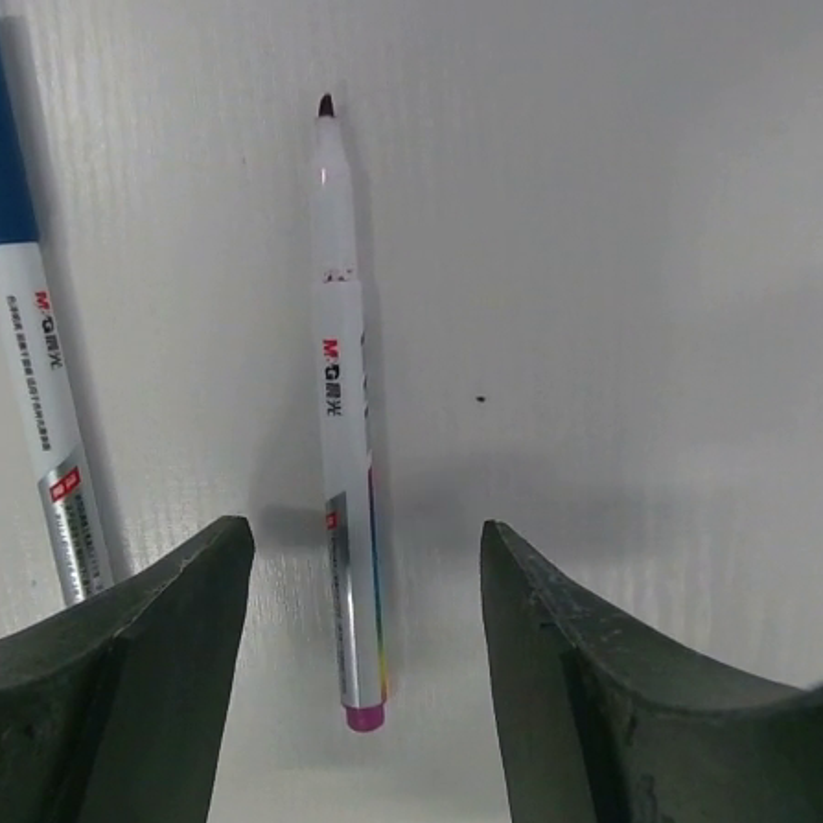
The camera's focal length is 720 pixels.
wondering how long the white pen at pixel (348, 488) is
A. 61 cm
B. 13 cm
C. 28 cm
B
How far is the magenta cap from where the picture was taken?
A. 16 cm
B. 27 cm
A
